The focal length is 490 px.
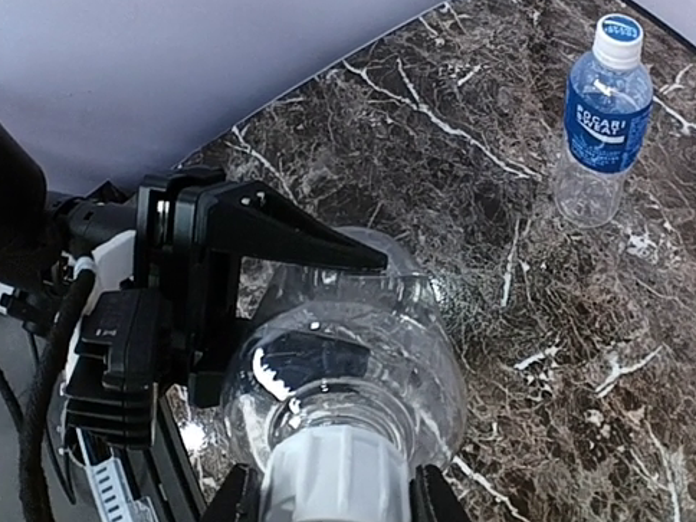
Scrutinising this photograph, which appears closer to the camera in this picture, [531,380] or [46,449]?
[531,380]

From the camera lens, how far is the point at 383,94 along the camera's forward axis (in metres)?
0.541

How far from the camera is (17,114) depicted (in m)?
0.470

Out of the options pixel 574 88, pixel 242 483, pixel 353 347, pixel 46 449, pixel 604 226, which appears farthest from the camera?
pixel 46 449

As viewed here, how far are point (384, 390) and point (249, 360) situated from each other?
4.3 cm

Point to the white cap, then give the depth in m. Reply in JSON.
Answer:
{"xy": [331, 496], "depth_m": 0.080}

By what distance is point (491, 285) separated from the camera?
0.419m

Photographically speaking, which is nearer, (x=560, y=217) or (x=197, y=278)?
(x=197, y=278)

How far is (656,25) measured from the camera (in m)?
0.479

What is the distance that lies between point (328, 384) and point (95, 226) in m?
0.145

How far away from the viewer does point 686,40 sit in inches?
18.55

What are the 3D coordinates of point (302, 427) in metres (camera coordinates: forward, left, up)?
(0.102, 0.010, -0.036)

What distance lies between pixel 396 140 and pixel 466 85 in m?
0.106

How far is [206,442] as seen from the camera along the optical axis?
429 millimetres

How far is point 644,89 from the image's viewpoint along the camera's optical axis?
0.879ft

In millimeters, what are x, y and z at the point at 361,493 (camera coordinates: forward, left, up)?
(81, -3, -41)

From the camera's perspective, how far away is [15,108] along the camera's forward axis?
0.462 m

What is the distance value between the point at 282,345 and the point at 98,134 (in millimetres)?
540
